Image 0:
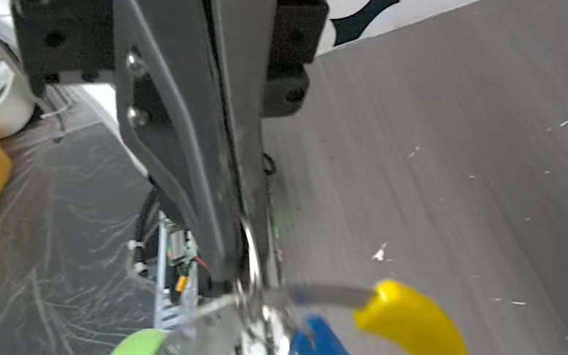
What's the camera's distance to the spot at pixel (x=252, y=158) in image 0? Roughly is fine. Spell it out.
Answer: Thirteen centimetres
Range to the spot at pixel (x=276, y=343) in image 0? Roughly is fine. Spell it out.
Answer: Thirteen centimetres
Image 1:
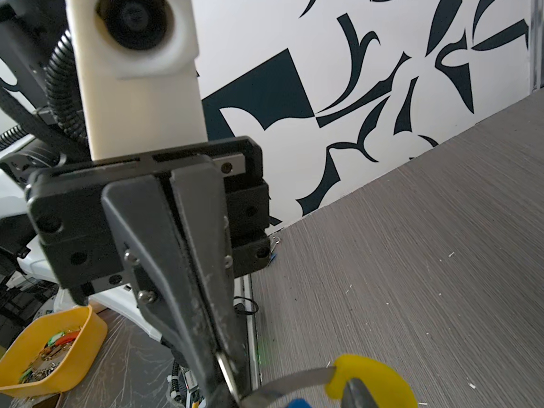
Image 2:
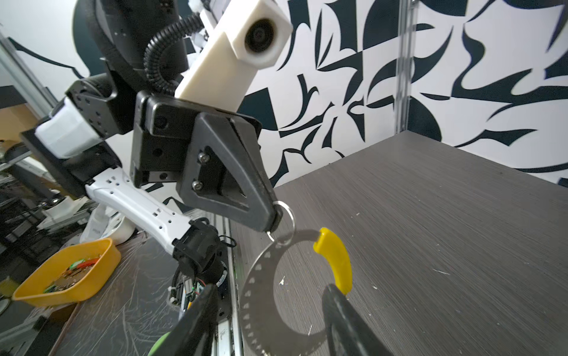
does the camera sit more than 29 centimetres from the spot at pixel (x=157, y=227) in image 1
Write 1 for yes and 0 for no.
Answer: 0
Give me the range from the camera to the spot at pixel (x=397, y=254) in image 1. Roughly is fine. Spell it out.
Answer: Fifty-one centimetres
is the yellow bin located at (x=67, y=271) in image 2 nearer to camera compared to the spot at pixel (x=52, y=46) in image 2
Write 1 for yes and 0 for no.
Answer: 0
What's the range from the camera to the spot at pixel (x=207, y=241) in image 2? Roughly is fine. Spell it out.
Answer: Forty centimetres
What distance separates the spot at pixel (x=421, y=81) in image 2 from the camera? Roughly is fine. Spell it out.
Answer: Sixty-six centimetres
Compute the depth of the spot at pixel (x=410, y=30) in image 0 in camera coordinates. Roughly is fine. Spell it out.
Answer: Sixty-eight centimetres
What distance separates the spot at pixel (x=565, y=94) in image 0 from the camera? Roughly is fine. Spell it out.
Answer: Fifty-four centimetres
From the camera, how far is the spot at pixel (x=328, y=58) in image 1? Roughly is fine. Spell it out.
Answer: Sixty centimetres
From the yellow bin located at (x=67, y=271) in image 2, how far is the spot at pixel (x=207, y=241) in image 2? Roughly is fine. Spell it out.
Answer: Fifty-eight centimetres
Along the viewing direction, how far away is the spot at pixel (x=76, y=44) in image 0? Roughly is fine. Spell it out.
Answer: Sixteen centimetres
